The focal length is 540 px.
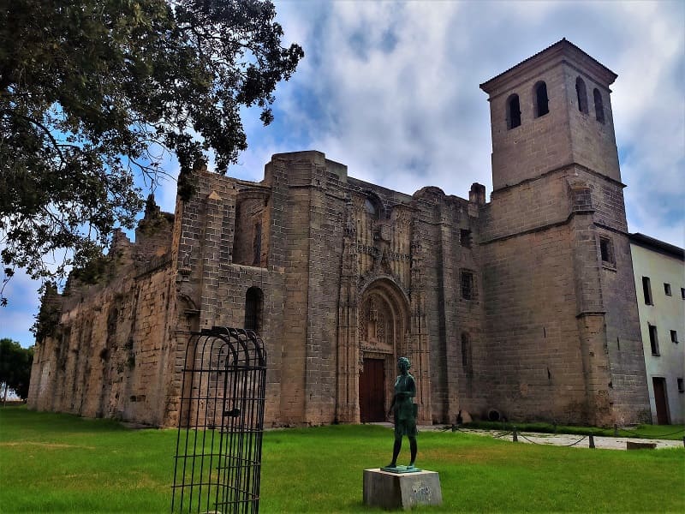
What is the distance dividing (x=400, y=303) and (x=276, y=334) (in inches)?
256

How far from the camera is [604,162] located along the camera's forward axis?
25.8 meters

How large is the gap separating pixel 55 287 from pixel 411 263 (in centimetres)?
1636

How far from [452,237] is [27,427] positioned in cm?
1991

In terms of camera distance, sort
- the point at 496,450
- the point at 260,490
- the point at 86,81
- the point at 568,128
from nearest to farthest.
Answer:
the point at 86,81 < the point at 260,490 < the point at 496,450 < the point at 568,128

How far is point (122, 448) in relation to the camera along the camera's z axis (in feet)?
43.3

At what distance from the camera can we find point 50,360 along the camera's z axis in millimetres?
36031

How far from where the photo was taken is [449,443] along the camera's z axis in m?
15.6

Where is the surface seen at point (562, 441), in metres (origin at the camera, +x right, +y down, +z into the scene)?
(7.07, 5.92, 17.22)

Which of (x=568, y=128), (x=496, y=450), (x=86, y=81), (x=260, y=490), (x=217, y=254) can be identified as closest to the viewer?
(x=86, y=81)

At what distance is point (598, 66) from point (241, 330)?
2679 cm

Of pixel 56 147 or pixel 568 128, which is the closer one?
pixel 56 147

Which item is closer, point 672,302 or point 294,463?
point 294,463

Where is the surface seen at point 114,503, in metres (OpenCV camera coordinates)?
(-3.13, 3.38, 7.38)

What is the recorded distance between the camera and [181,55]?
932 cm

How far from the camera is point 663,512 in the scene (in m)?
7.55

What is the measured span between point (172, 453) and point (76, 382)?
2057 cm

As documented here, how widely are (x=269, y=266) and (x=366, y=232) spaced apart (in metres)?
4.91

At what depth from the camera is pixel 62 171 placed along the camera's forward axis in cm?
904

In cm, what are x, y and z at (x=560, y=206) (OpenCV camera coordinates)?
(986, -227, 2430)

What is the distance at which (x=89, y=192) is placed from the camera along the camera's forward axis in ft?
30.8

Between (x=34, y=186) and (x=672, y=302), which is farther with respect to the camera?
(x=672, y=302)

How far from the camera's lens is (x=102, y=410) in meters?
24.1
